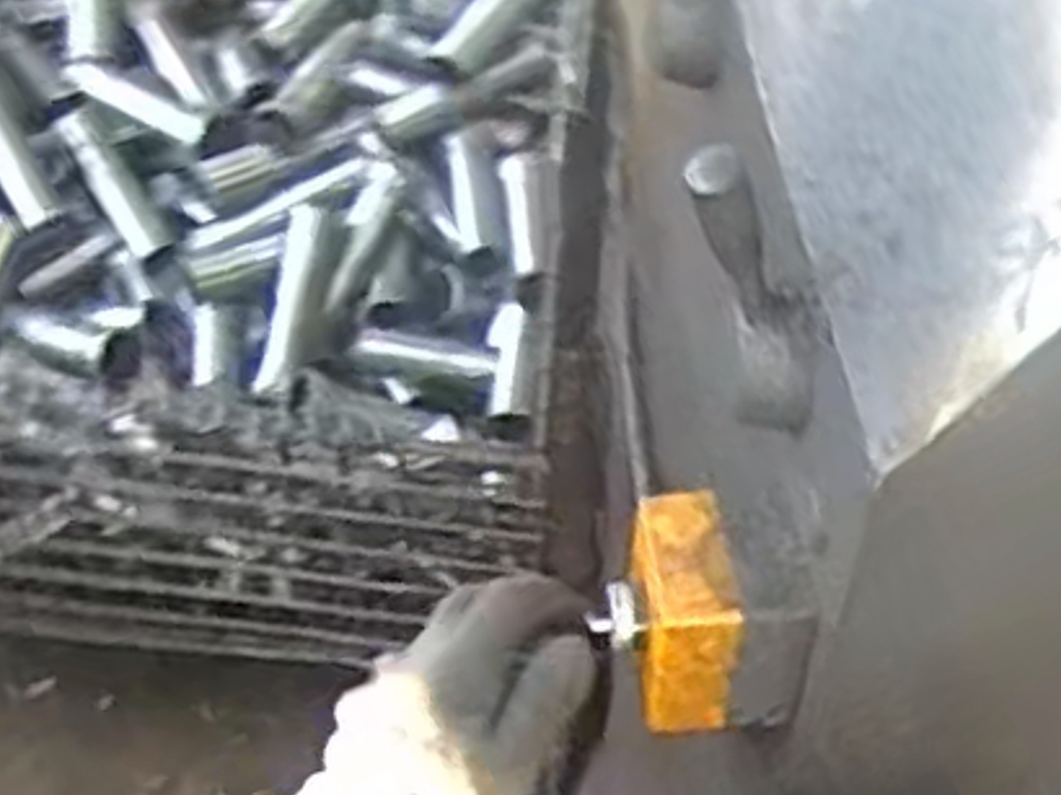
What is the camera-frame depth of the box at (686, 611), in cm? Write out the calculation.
Edges: (675, 491), (699, 732)
Physical size across the line of sight ~ 10.1 cm
Size in the image = sqrt((699 - 675)**2 + (732 - 491)**2) = 242 px
Focal length ~ 1540 px
Distance from the camera = focal length * physical size / size in the image = 1540 * 10.1 / 242 = 64.3 cm
